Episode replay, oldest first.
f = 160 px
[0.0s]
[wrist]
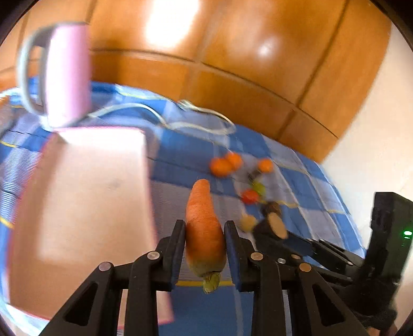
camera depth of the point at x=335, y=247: 0.14 m
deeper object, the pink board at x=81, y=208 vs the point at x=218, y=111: the point at x=218, y=111
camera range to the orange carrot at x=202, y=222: 0.11 m
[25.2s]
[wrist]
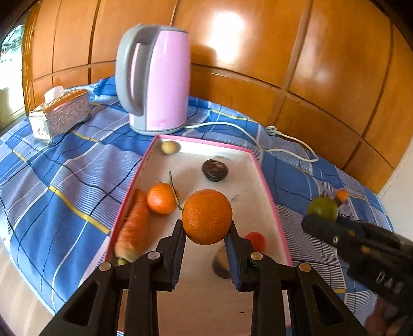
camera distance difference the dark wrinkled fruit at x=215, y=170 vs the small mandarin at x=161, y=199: 0.08 m
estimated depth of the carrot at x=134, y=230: 0.14 m
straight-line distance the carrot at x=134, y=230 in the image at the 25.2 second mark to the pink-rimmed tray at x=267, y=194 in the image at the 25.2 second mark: 0.18 m
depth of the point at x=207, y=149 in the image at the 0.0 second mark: 0.36 m
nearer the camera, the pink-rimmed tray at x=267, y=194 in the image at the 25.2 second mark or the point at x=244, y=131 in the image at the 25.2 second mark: the pink-rimmed tray at x=267, y=194 in the image at the 25.2 second mark
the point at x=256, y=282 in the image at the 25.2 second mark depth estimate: 0.06 m
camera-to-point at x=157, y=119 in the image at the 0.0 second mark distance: 0.40 m
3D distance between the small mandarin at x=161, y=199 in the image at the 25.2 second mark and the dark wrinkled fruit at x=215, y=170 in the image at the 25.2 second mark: 0.10 m
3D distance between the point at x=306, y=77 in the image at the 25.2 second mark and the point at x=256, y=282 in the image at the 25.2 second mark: 0.55 m
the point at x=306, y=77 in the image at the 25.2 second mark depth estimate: 0.38 m
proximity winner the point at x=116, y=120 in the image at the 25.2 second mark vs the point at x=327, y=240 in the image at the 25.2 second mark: the point at x=327, y=240 in the image at the 25.2 second mark
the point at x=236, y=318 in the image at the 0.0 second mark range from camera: 0.13 m
